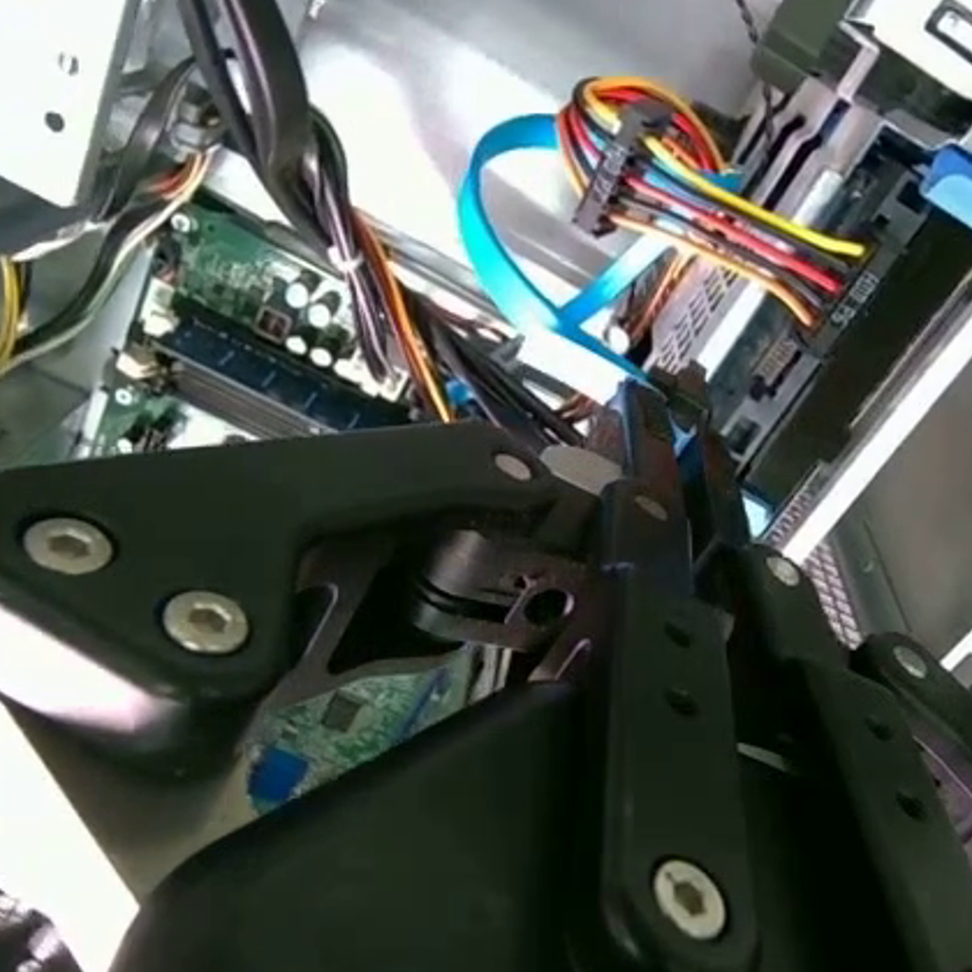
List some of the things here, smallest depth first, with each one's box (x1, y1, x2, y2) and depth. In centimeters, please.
- black cable bundle: [95, 58, 197, 222], 22.8 cm
- black cable bundle: [305, 111, 393, 380], 23.9 cm
- black cable bundle: [414, 299, 581, 449], 27.4 cm
- green motherboard: [157, 206, 407, 400], 31.1 cm
- black cable bundle: [16, 206, 155, 354], 31.3 cm
- green motherboard: [81, 377, 252, 458], 34.2 cm
- green motherboard: [250, 648, 486, 812], 42.7 cm

